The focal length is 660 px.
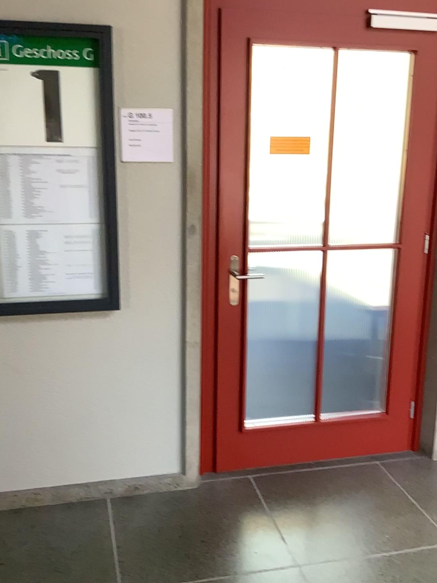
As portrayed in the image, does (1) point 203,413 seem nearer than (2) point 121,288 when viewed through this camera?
No

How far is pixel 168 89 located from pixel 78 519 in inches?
71.9

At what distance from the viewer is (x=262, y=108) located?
2.86 m

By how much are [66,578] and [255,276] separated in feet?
4.77

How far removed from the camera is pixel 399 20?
292 cm

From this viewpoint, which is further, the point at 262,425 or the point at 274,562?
the point at 262,425

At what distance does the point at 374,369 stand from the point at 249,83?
5.05 feet

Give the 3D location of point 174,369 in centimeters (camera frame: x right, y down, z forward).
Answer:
(-20, 35, 299)

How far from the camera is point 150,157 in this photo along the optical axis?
9.02 feet

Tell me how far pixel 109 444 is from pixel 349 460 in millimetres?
1213

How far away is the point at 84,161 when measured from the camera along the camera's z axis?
269 cm

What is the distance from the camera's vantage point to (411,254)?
323cm

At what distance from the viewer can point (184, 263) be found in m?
2.86

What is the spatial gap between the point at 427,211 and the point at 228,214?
997mm

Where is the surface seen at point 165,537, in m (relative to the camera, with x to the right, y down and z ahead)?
(-0.21, 1.00, 2.72)

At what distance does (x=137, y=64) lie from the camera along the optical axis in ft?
8.69

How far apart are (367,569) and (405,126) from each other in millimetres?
1918

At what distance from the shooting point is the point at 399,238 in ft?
10.6

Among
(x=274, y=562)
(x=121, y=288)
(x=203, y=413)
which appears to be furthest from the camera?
(x=203, y=413)

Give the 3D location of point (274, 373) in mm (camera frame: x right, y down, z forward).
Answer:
(268, 389, 3171)

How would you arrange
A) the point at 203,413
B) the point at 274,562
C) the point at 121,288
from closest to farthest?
1. the point at 274,562
2. the point at 121,288
3. the point at 203,413

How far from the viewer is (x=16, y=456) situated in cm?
293
